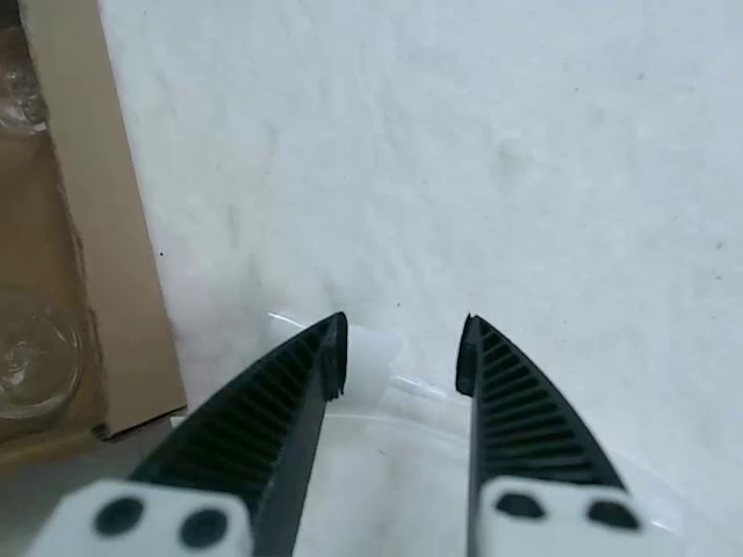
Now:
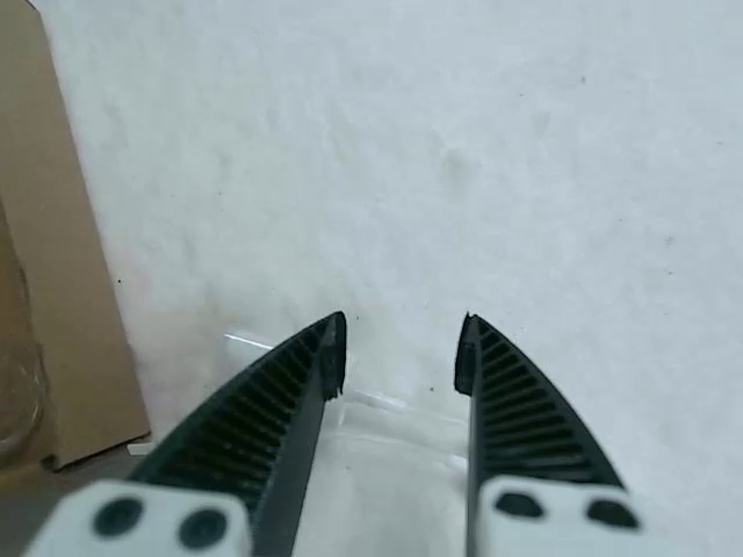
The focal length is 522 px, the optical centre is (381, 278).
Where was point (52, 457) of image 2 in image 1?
[103, 426]
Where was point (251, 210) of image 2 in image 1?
[297, 188]
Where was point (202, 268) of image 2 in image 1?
[245, 243]
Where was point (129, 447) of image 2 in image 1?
[167, 417]
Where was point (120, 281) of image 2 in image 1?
[162, 254]
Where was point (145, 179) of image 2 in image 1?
[192, 149]
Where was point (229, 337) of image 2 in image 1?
[266, 313]
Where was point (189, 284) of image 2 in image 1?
[232, 259]
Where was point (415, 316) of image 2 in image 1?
[457, 305]
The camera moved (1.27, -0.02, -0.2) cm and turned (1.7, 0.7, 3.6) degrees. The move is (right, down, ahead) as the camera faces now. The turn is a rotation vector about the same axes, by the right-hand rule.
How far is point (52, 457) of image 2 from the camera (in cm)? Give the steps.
Match in image 1: (103, 426)
Lens distortion: small
Without the rotation = (103, 426) rotated by (-1.7, -0.7, -3.6) degrees = (103, 462)
Parallax in x = 103 - 52 = 51 px
Pixels from centre = 103 - 381 = -278 px
Depth = (focal length · move right - pixels from centre · move ahead) / parallax = (522 · 1.27 - (-278) · (-0.2)) / 51 = (662.94 - 55.6) / 51 = 607.34 / 51 = 11.9 cm
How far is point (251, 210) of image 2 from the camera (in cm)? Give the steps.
Match in image 1: (297, 188)
Lens distortion: small
Without the rotation = (297, 188) rotated by (-1.7, -0.7, -3.6) degrees = (286, 209)
Parallax in x = 286 - 251 = 35 px
Pixels from centre = 286 - 381 = -95 px
Depth = (focal length · move right - pixels from centre · move ahead) / parallax = (522 · 1.27 - (-95) · (-0.2)) / 35 = (662.94 - 19) / 35 = 643.94 / 35 = 18.4 cm
